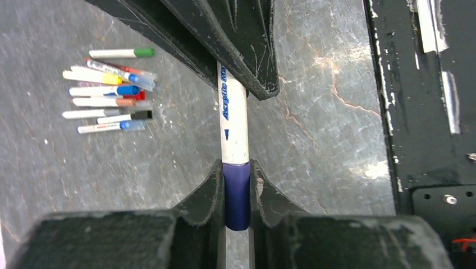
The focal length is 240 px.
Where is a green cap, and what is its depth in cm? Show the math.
Pixel: (141, 52)
Endpoints: (133, 53), (154, 53)
Span in the image = 154 - 133 = 21 px
True span: about 3.4 cm
Distance from the camera = focal length * true span / span in the image = 240 * 3.4 / 21 = 38.9 cm
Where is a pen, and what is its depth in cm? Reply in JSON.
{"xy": [128, 125], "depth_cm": 38.2}
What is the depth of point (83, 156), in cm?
41.9
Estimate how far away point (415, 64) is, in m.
0.28
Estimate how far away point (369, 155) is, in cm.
29.9
